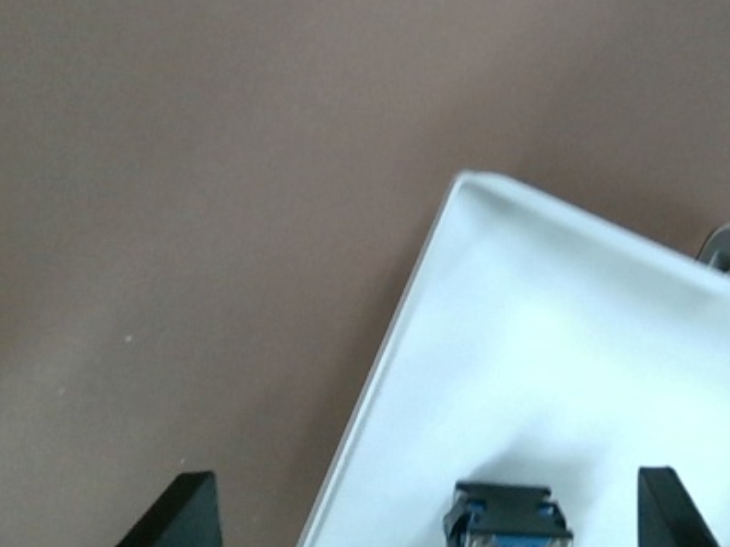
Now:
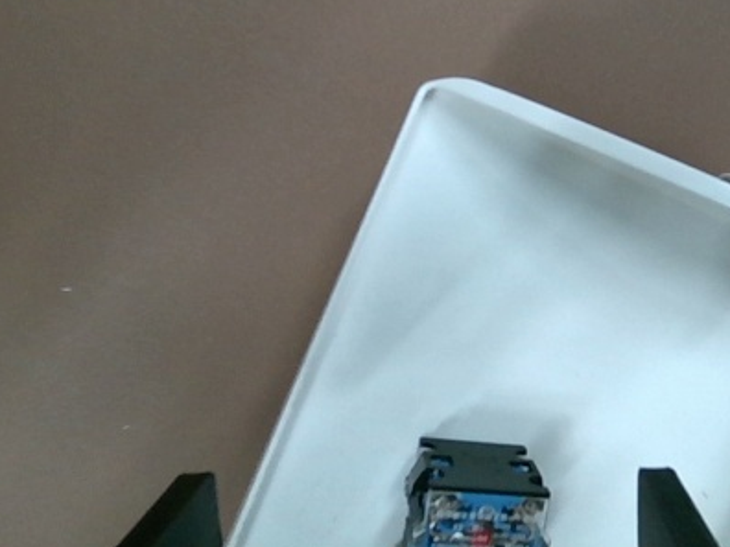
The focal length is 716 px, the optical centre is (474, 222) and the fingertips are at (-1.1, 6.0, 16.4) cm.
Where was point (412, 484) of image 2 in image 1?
[451, 526]
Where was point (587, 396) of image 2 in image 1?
[605, 442]
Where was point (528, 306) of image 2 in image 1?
[552, 365]
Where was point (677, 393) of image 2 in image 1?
[686, 439]
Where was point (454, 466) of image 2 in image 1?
[488, 510]
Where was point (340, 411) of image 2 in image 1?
[385, 460]
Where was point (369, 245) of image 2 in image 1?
[411, 315]
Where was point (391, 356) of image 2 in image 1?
[431, 411]
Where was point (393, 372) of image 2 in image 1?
[432, 425]
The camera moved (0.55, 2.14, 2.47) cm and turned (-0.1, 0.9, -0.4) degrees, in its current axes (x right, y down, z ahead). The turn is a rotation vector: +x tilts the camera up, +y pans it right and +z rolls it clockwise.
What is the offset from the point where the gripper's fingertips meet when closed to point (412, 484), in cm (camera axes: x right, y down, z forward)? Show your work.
Match in image 1: (451, 526)
Lens distortion: small
With the camera's turn undone = (451, 526) rotated by (0.1, -0.9, 0.4) degrees = (438, 525)
Disparity in y = 525 - 484 = 41 px
Pixels from centre = 525 - 222 = 303 px
Depth = (focal length * move down - pixels from centre * move ahead) / disparity = (716 * 2.14 - 303 * 2.47) / 41 = (1532.24 - 748.41) / 41 = 783.83 / 41 = 19.1 cm
Right of the camera = (x - centre x) * depth / focal length = (412 - 474) * 19.1 / 716 = -1.7 cm
Down from the camera = (y - centre y) * depth / focal length = (484 - 222) * 19.1 / 716 = 7.0 cm
Offset = (right, down, depth) - fingertips = (-1.7, 7.0, 19.1) - (-1.1, 6.0, 16.4) = (-0.6, 1.0, 2.7) cm
Would the fingertips close on that exact spot? no
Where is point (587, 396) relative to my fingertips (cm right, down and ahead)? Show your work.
Match in image 1: (605, 442)
Lens distortion: small
With the camera's turn undone = (605, 442) rotated by (0.1, -0.9, 0.4) degrees = (592, 441)
Disparity in y = 441 - 396 = 45 px
Pixels from centre = 441 - 222 = 219 px
Depth = (focal length * move down - pixels from centre * move ahead) / disparity = (716 * 2.14 - 219 * 2.47) / 45 = (1532.24 - 540.93) / 45 = 991.31 / 45 = 22.0 cm
Right of the camera = (x - centre x) * depth / focal length = (587 - 474) * 22.0 / 716 = 3.5 cm
Down from the camera = (y - centre y) * depth / focal length = (396 - 222) * 22.0 / 716 = 5.3 cm
Offset = (right, down, depth) - fingertips = (3.5, 5.3, 22.0) - (-1.1, 6.0, 16.4) = (4.6, -0.7, 5.6) cm
Would the fingertips close on that exact spot? no
